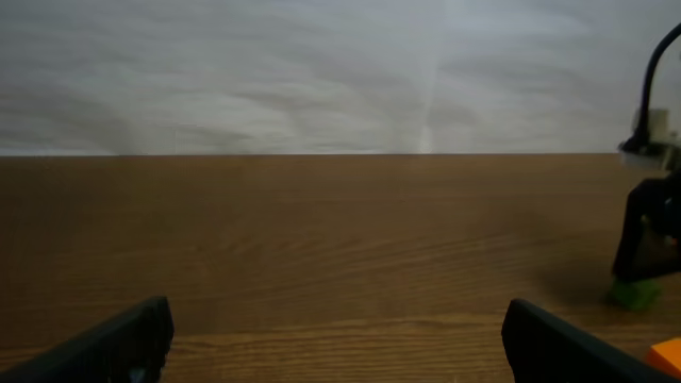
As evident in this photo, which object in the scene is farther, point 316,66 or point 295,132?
point 295,132

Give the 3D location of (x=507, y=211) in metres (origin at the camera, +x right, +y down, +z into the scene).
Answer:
(0.252, 0.027, 0.498)

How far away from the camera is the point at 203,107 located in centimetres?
58.6

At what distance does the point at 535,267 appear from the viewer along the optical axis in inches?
15.32

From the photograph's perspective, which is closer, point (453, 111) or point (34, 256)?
point (34, 256)

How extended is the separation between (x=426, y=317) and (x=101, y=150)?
1.953 ft

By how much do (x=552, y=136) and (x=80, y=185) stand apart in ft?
2.78

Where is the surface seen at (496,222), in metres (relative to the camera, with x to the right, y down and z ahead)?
(0.222, 0.041, 0.468)

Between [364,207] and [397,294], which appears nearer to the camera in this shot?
[397,294]

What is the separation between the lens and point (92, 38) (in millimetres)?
514

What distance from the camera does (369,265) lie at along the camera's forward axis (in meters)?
0.38

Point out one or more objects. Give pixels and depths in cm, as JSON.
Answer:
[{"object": "green cube", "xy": [635, 295], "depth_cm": 33.7}, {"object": "pale wall", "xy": [319, 73], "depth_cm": 58.3}]

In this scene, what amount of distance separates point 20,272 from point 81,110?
31.9 centimetres

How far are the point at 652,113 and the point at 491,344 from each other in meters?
0.24

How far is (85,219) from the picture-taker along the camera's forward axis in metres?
0.43

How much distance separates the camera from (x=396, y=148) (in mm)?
667

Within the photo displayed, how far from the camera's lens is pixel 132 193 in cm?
49.6

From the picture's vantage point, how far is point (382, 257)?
393mm
